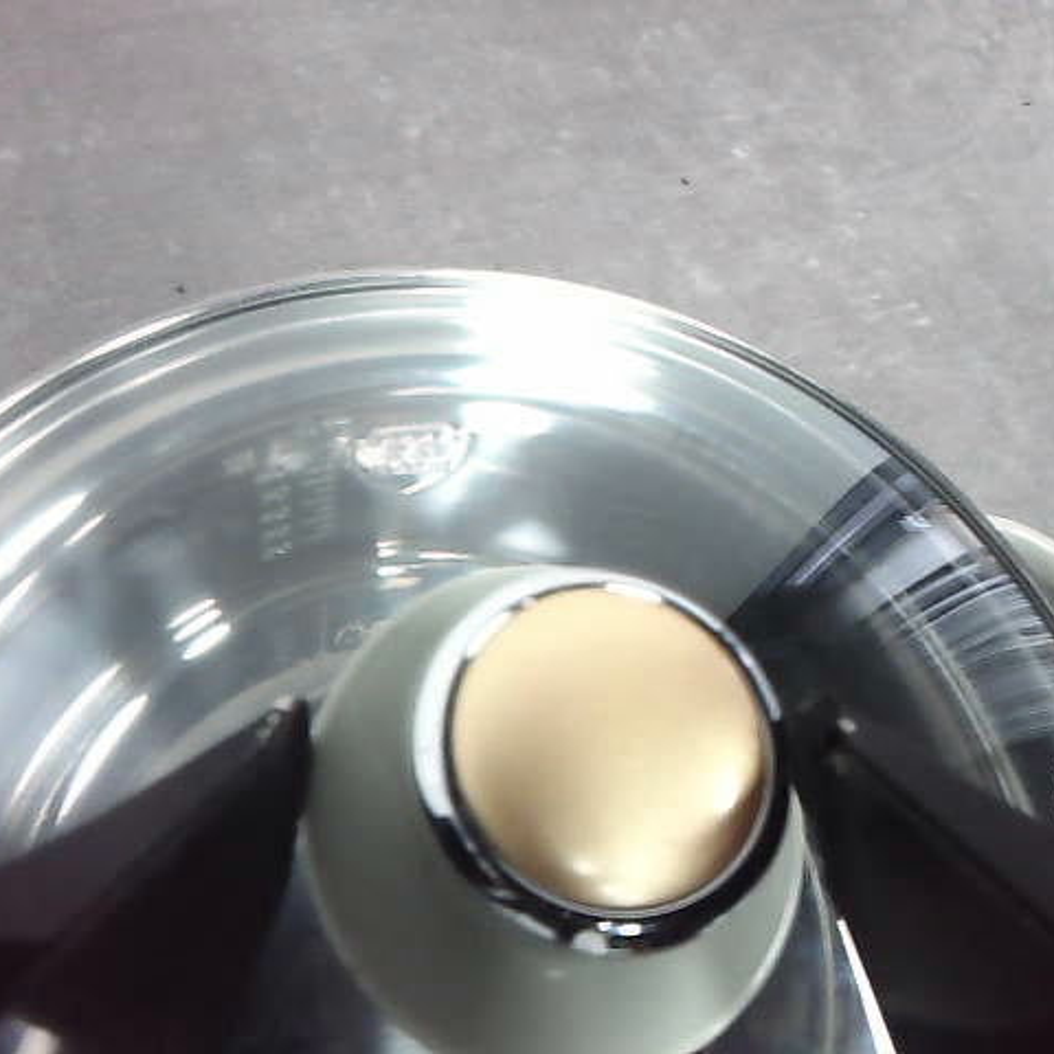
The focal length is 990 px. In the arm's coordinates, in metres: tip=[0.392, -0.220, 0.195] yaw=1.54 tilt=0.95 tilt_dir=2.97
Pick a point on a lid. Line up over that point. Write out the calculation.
Lid: pixel (159, 543)
Going straight down, the gripper lands at: (553, 729)
Gap right in the image ≈ -0.069 m
Gap up in the image ≈ 0.056 m
Image right, in the arm's axes = (cos(yaw), sin(yaw)) = (cos(1.54), sin(1.54)) = (0.031, 1.000)
Image up, in the arm's axes = (-sin(yaw), cos(yaw)) = (-1.000, 0.031)
Move = gap right * image right + gap up * image up = -0.069 * (0.031, 1.000) + 0.056 * (-1.000, 0.031) = (-0.058, -0.067) m
Goal = tip + move = (0.392, -0.220) + (-0.058, -0.067) = (0.334, -0.287) m
Length of the move = sqrt((-0.058)^2 + (-0.067)^2) = 0.089 m
Lined up already (within 0.02 m)? 0.089 >= 0.02, so no
